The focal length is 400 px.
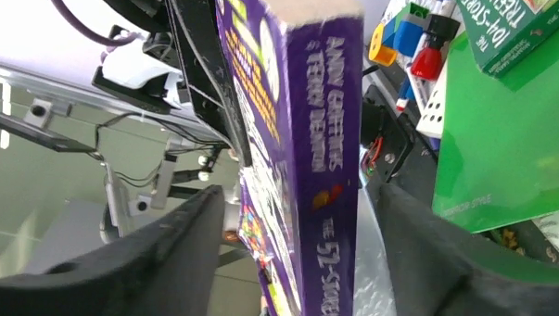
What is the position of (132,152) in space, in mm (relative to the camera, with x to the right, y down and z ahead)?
(-945, -39, 2640)

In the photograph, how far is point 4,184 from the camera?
2938mm

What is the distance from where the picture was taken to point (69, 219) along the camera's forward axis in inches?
105.66

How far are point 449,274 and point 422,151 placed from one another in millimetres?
411

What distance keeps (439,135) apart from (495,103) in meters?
0.08

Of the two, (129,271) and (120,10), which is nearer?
(129,271)

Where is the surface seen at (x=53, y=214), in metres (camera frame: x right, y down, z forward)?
(-1.670, 0.415, 3.076)

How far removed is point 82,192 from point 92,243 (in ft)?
1.89

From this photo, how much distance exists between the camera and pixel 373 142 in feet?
1.90

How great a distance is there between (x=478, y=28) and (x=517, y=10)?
0.04m

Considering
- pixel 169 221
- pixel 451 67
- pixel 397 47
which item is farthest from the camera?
pixel 397 47

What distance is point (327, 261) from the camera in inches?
5.29

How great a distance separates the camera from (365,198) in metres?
0.58

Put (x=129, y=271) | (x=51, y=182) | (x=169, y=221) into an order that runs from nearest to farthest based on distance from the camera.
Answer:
(x=129, y=271), (x=169, y=221), (x=51, y=182)

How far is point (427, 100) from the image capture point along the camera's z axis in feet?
1.58

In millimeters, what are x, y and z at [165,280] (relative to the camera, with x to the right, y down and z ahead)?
(-27, 29, 100)

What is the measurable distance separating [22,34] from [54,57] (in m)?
0.07

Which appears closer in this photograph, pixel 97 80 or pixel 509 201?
pixel 509 201

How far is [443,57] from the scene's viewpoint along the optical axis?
46.5cm

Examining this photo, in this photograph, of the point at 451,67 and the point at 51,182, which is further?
the point at 51,182

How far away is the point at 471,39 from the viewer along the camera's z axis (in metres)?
0.37

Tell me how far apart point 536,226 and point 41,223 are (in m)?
3.45

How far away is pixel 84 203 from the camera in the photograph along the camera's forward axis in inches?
111.99
